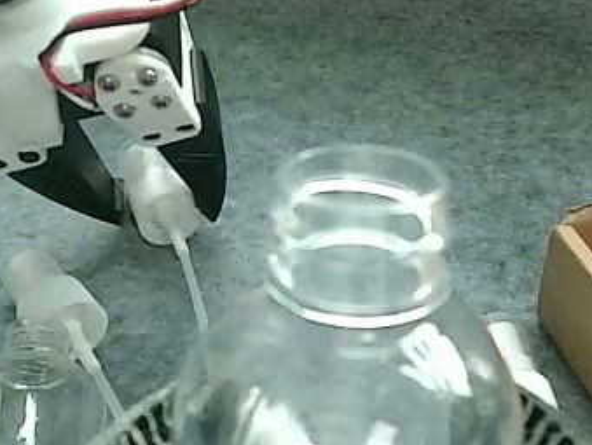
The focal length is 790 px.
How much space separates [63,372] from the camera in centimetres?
24.4

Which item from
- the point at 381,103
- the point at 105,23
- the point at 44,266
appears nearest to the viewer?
the point at 105,23

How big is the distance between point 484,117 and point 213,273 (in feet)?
0.452

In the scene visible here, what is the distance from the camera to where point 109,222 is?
0.899ft

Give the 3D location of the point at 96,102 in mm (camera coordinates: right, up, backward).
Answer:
(-52, 32, -212)

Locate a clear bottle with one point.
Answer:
[355, 342]

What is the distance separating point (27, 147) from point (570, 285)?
158 mm

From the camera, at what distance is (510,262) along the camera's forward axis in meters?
0.270

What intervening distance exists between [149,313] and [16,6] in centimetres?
10.7

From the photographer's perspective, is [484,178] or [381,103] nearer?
[484,178]

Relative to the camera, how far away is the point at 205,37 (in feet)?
1.267

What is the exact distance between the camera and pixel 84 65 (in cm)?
20.4

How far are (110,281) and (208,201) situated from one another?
43 mm

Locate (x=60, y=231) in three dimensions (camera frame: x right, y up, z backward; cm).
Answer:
(-8.5, -0.3, -29.0)

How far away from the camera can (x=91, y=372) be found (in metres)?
0.244

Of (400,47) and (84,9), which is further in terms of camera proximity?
(400,47)

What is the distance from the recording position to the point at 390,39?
1.240ft

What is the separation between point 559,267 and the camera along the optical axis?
225 millimetres
